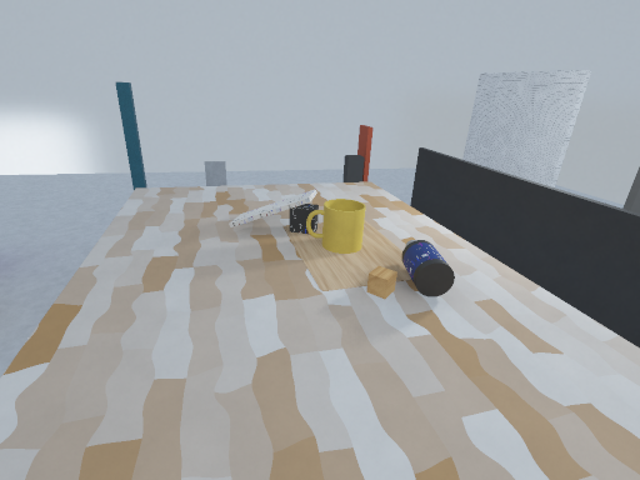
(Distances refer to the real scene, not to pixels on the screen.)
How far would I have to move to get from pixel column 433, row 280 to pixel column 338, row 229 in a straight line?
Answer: 224 mm
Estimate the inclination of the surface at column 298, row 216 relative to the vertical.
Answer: 0 deg
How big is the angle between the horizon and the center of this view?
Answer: 23 deg
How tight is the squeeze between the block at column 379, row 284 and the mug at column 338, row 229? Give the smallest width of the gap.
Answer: 129 mm
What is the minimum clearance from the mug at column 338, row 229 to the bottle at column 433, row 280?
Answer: 96 mm
